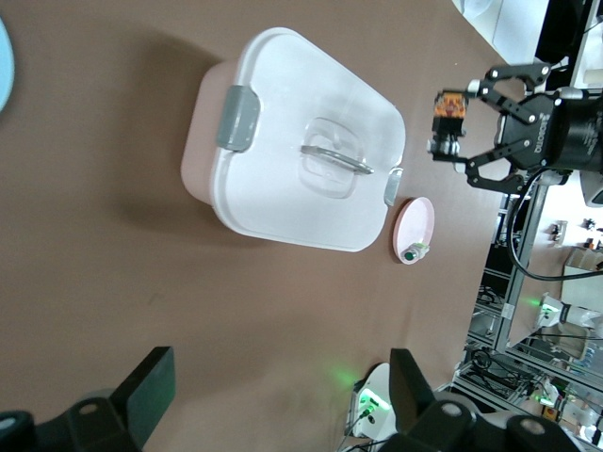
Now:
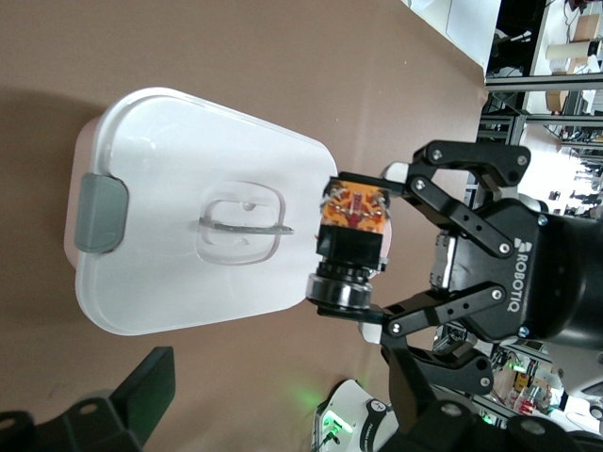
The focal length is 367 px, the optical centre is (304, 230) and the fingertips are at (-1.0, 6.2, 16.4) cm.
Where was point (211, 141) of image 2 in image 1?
[318, 81]
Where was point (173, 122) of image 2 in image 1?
[295, 57]
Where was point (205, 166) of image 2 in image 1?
[312, 101]
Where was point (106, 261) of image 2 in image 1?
[238, 160]
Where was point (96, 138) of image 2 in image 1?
[242, 59]
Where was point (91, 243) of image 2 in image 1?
[232, 140]
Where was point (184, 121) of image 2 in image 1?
[302, 58]
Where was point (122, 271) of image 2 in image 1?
[247, 173]
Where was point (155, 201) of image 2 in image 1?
[276, 120]
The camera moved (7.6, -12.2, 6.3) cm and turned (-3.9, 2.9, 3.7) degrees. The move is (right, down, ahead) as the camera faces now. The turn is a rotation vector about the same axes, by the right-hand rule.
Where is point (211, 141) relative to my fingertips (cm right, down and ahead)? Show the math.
Match in image 1: (318, 81)
Lens distortion: small
Corrected for the turn = (318, 81) rotated by (3.9, -2.9, -3.7) degrees = (289, 51)
Parallax in y = 51 - 141 = -90 px
Pixels from centre = 51 - 230 = -179 px
Depth = (focal length × move down - pixels from centre × move ahead) / parallax = (367 × (-12.2) - (-179) × 6.3) / (-90) = (-4477.4 - (-1127.7)) / (-90) = -3349.7 / (-90) = 37.2 cm
Right of the camera = (x - centre x) × depth / focal length = (211 - 304) × 37.2 / 367 = -9.4 cm
Down from the camera = (y - centre y) × depth / focal length = (141 - 230) × 37.2 / 367 = -9.0 cm
From the fingertips = (right, down, depth) - fingertips = (-9.4, -9.0, 37.2) - (-1.0, 6.2, 16.4) = (-8.4, -15.2, 20.8) cm
Between the fingers? no
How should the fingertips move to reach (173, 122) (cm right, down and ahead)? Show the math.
Match in image 1: (295, 57)
Lens distortion: small
Corrected for the turn = (295, 57) rotated by (3.9, -2.9, -3.7) degrees = (263, 26)
Parallax in y = 26 - 122 = -96 px
Pixels from centre = 26 - 230 = -204 px
Depth = (focal length × move down - pixels from centre × move ahead) / parallax = (367 × (-12.2) - (-204) × 6.3) / (-96) = (-4477.4 - (-1285.2)) / (-96) = -3192.2 / (-96) = 33.3 cm
Right of the camera = (x - centre x) × depth / focal length = (173 - 304) × 33.3 / 367 = -11.9 cm
Down from the camera = (y - centre y) × depth / focal length = (122 - 230) × 33.3 / 367 = -9.8 cm
From the fingertips = (right, down, depth) - fingertips = (-11.9, -9.8, 33.3) - (-1.0, 6.2, 16.4) = (-10.9, -16.0, 16.9) cm
Between the fingers? no
